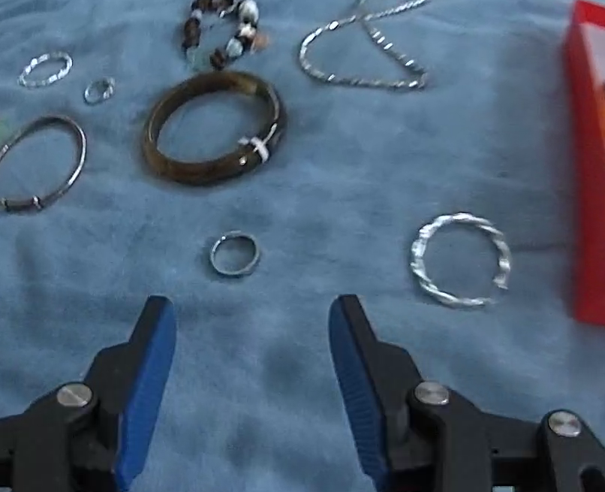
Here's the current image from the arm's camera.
**Question:** Pixel [386, 210] is how far from the camera? Reply in plain English.
**Answer:** The camera is separated from pixel [386, 210] by 19.0 cm.

**Question:** Pixel [271, 209] is how far from the camera? Reply in plain English.
**Answer:** The camera is separated from pixel [271, 209] by 19.7 cm.

**Question:** Pixel [241, 424] is how far from the camera? Reply in plain English.
**Answer:** The camera is separated from pixel [241, 424] by 15.4 cm.

**Question:** Pixel [355, 228] is how far from the camera? Reply in plain English.
**Answer:** The camera is separated from pixel [355, 228] by 18.8 cm.

**Question:** Pixel [158, 113] is how far from the camera? Reply in plain English.
**Answer:** The camera is separated from pixel [158, 113] by 23.1 cm.

**Question:** Pixel [401, 227] is how far from the camera? Reply in plain English.
**Answer:** The camera is separated from pixel [401, 227] by 18.5 cm.

